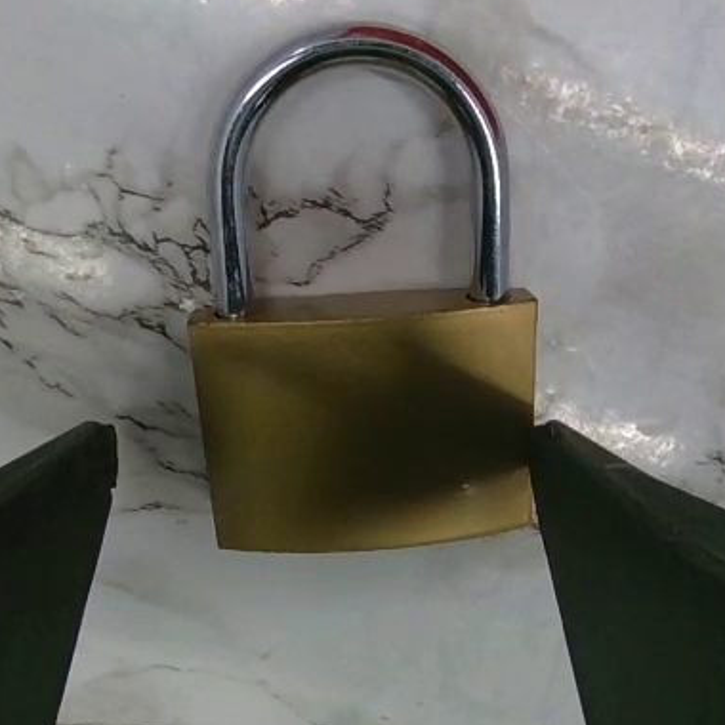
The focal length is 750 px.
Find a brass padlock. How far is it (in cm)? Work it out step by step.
Pixel: (367, 416)
Opposite edges: (323, 32), (393, 546)
Size in the image = sqrt((393 - 323)**2 + (546 - 32)**2) = 519 px
Physical size ~ 10.1 cm
Depth = focal length * physical size / size in the image = 750 * 10.1 / 519 = 14.6 cm
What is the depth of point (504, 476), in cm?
15.2
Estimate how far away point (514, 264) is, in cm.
15.2
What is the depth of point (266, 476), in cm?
14.8
